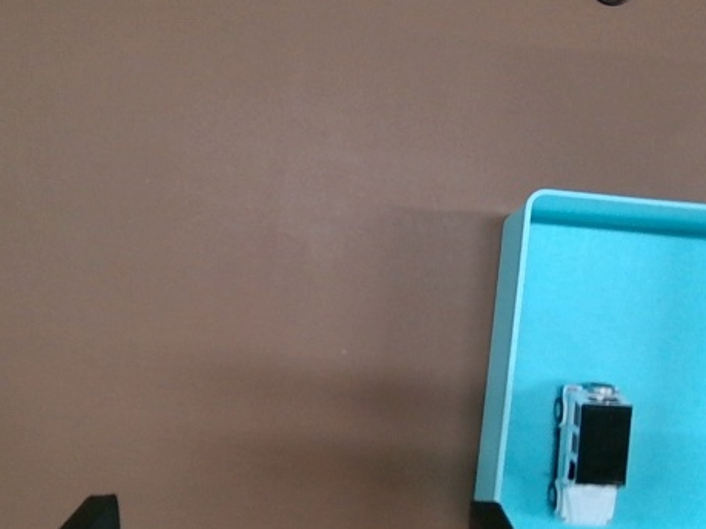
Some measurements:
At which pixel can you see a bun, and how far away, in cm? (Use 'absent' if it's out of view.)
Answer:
absent
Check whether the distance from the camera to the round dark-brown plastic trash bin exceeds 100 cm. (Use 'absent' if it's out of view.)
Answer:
absent
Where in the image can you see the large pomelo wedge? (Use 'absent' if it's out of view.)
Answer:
absent
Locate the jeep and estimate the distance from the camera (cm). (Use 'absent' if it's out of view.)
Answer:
x=591, y=452, 49.3 cm
